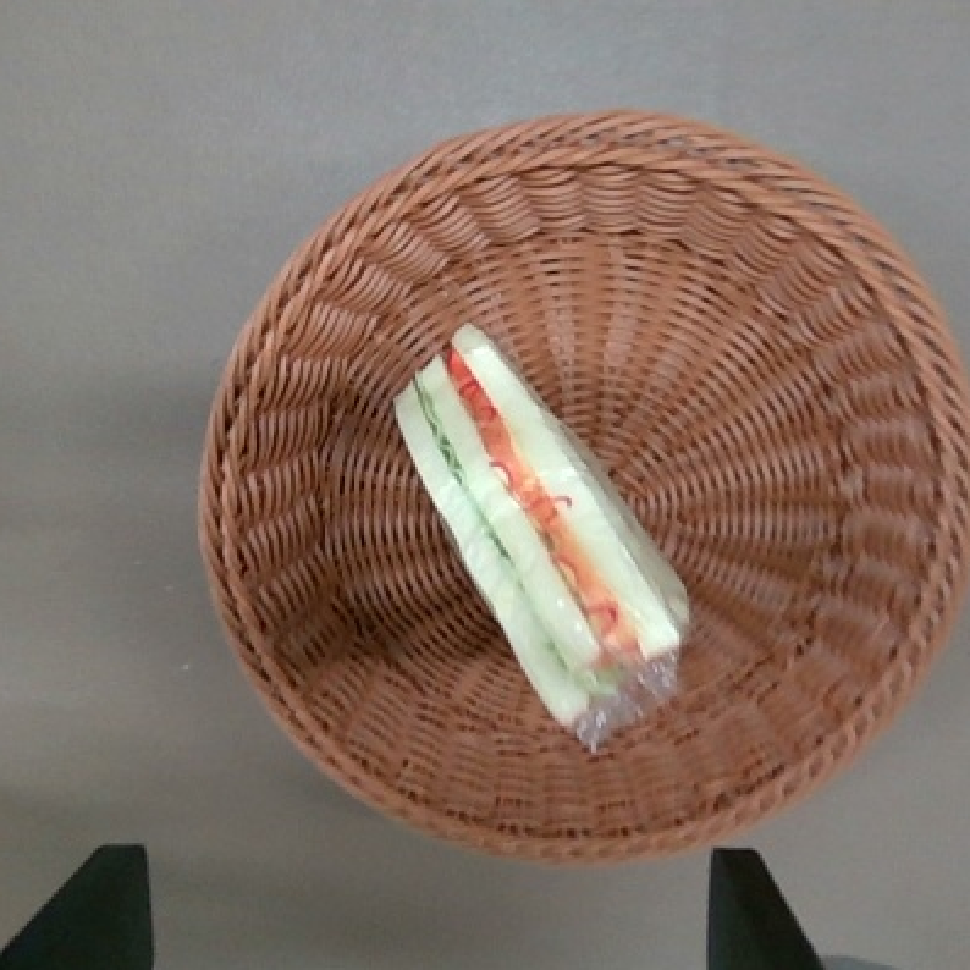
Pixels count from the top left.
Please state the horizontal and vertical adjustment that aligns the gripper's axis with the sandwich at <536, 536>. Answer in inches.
0.9 inches to the right, 1.3 inches up

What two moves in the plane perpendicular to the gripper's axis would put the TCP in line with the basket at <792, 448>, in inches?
5.2 inches to the right, 2.3 inches up

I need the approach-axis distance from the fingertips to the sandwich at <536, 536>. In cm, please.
15.8 centimetres

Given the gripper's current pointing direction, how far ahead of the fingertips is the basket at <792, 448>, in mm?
239 millimetres

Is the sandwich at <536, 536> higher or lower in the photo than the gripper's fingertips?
higher

